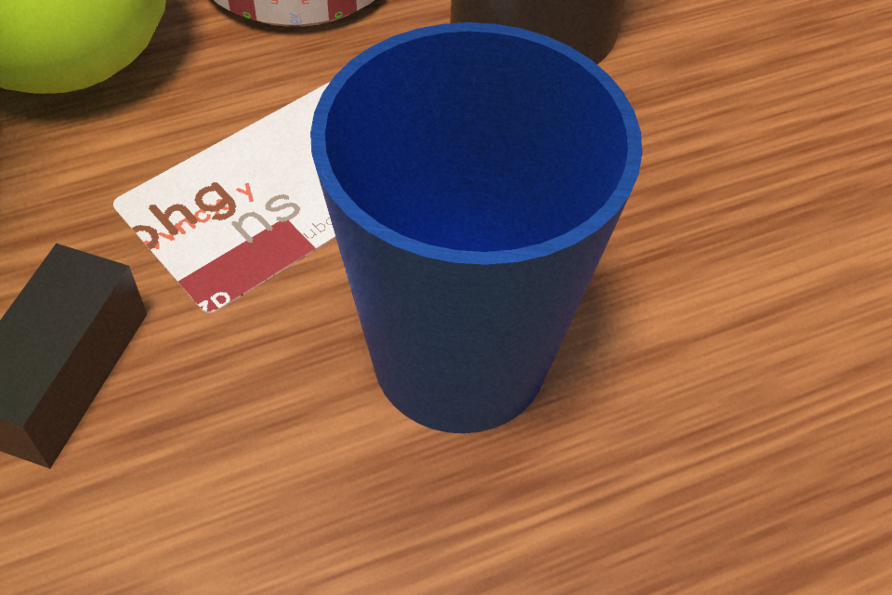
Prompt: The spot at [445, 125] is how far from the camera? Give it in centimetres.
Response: 25cm or so.

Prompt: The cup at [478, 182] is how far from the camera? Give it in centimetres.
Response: 26cm or so.

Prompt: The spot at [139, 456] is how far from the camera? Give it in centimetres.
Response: 26cm or so.

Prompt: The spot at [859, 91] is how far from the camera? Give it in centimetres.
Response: 35cm or so.

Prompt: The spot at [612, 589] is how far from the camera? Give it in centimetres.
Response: 25cm or so.

